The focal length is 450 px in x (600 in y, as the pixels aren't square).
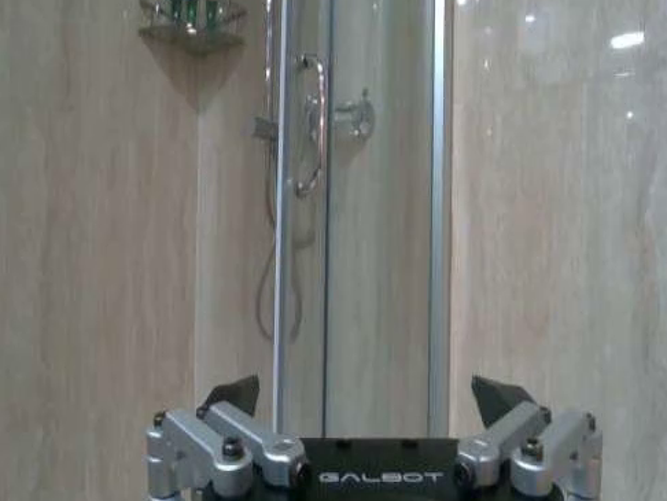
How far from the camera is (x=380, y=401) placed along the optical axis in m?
1.049

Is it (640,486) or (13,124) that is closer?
(640,486)

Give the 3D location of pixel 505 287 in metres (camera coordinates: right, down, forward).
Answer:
(0.345, 0.055, 0.882)

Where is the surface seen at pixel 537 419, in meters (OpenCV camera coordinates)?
(0.068, 0.042, 0.147)

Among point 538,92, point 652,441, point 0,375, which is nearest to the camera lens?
point 652,441

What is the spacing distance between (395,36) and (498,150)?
1.024 feet

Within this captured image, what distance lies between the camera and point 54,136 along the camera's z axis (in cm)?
114.7

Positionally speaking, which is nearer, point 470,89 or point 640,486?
point 640,486

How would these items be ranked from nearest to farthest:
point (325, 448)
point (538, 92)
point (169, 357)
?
point (325, 448)
point (538, 92)
point (169, 357)

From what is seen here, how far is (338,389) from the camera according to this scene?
112.5 centimetres

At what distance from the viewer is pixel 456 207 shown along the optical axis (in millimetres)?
938

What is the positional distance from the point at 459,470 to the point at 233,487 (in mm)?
62

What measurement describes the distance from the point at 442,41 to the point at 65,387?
3.734 ft

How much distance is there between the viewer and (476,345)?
36.00 inches

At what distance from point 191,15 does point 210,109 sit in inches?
8.47

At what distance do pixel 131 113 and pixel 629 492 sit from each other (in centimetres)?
137.5

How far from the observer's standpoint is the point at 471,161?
3.013 feet

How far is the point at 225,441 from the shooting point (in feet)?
0.436

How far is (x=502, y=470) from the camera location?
0.131 meters

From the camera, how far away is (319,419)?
116.1cm

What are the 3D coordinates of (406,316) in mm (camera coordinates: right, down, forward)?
(168, 111, 1009)

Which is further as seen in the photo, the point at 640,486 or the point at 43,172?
the point at 43,172

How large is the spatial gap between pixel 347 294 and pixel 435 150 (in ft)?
1.135
